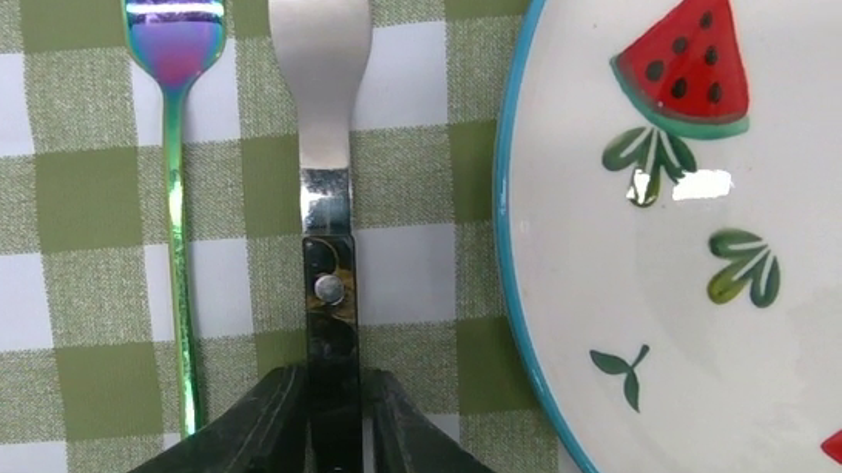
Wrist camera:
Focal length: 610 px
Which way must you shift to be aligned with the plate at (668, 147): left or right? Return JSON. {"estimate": "right"}
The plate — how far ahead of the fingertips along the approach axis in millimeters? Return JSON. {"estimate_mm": 36}
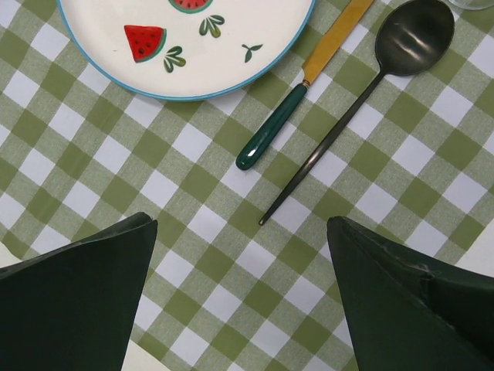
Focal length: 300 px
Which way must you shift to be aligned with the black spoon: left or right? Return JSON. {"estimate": "right"}
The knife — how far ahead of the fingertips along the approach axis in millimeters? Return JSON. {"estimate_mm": 90}
